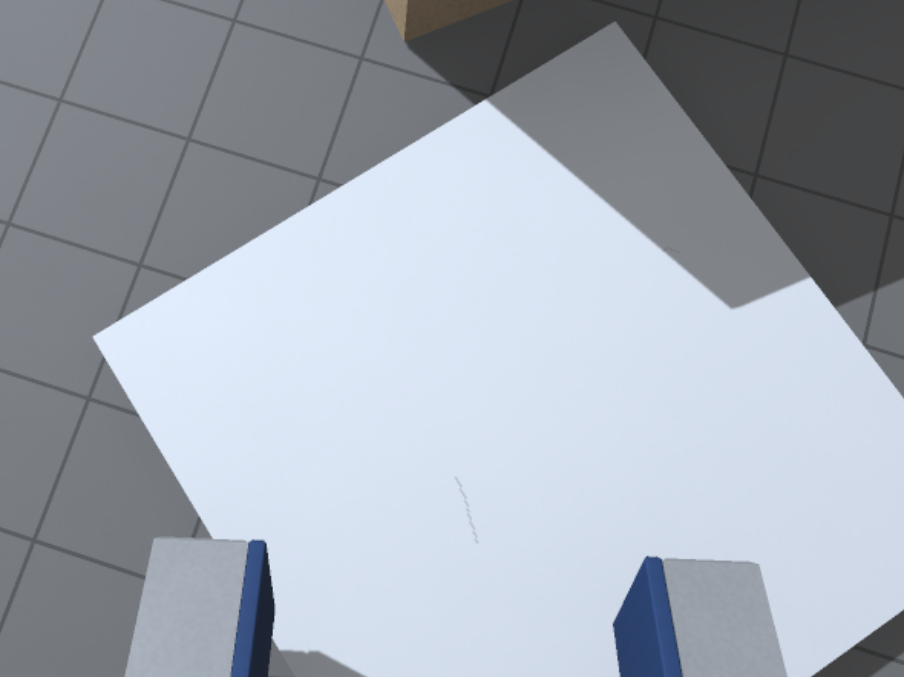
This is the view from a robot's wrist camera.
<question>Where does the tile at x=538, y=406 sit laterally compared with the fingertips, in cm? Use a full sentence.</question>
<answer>The horizontal offset in the image from the tool tip to the tile at x=538, y=406 is 1.4 cm to the right.</answer>
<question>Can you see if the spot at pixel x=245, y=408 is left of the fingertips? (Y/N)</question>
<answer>Y.</answer>
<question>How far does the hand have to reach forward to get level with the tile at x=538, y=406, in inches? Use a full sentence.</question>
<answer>In the pointing direction, the distance still to close between the jaws and the tile at x=538, y=406 is 1.2 in.</answer>
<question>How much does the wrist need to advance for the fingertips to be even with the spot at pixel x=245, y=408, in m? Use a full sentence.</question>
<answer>The fingertips would come level with the spot at pixel x=245, y=408 after a forward move of 0.029 m.</answer>
